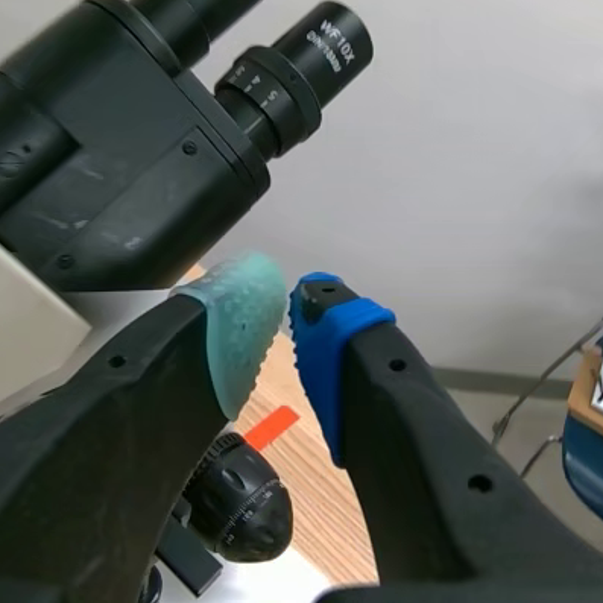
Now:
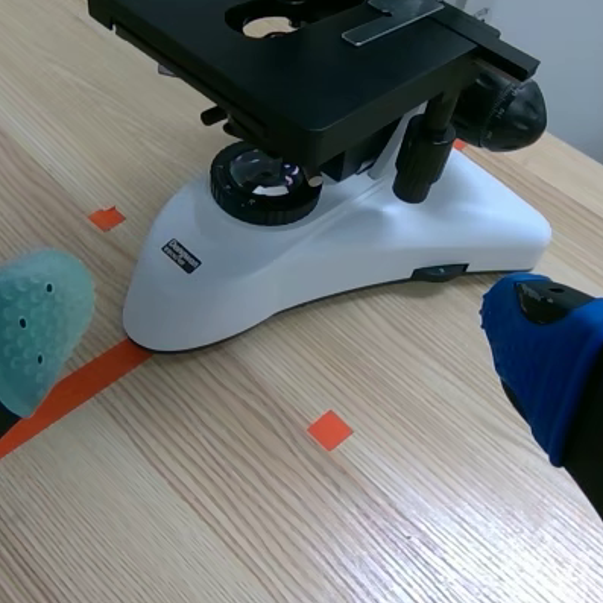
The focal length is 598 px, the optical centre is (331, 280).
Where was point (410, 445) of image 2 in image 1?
out of view
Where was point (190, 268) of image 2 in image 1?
out of view
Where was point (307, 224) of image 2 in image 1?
out of view
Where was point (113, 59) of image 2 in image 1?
out of view
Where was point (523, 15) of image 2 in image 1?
[404, 196]
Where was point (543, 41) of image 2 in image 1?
[425, 219]
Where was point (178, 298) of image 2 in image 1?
out of view
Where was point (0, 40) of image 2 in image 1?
out of view
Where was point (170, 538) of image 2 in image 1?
out of view
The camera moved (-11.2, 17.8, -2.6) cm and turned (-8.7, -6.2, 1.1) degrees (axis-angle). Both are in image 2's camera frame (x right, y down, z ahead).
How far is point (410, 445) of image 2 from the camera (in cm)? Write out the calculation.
In image 1: out of view, so can't triangulate
Estimated depth ≈ 34.2 cm
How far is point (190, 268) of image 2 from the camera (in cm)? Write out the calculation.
In image 1: out of view, so can't triangulate
Estimated depth ≈ 32.5 cm
